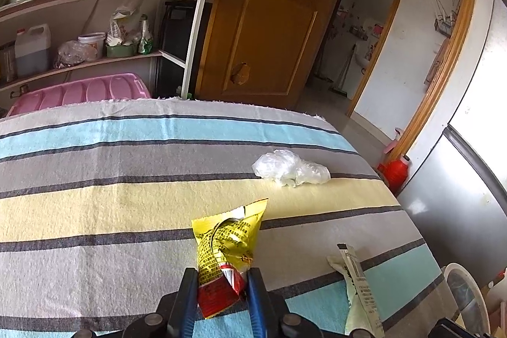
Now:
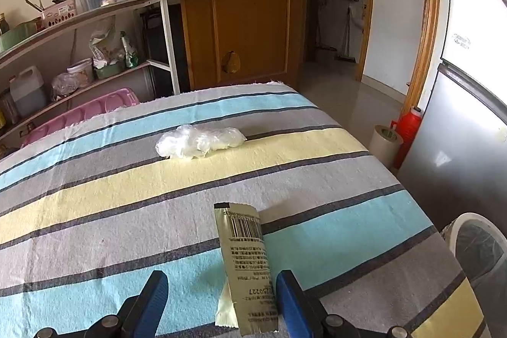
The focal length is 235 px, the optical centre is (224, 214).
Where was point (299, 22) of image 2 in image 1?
[313, 50]
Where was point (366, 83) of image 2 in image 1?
[354, 120]
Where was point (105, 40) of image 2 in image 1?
[127, 19]
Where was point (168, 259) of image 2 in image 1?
[293, 294]
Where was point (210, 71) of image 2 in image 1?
[219, 77]
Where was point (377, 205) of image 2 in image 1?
[415, 255]
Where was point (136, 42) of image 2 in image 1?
[153, 29]
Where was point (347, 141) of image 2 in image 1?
[388, 194]
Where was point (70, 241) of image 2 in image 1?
[158, 262]
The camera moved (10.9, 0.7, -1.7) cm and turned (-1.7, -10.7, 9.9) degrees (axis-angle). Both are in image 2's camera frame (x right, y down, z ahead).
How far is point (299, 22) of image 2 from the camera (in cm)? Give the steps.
Match in image 1: (313, 50)
Lens distortion: too large to triangulate
Depth ≈ 98.5 cm
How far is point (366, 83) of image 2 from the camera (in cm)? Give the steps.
Match in image 1: (354, 120)
Lens distortion: too large to triangulate
Depth ≈ 178.3 cm
